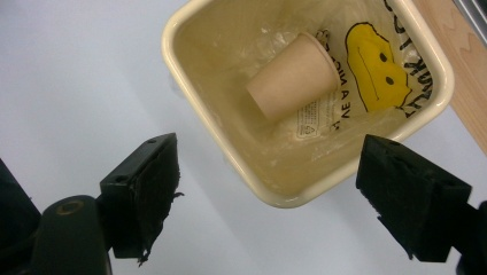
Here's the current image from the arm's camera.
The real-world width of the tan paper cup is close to 2in.
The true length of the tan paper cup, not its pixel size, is 3in.
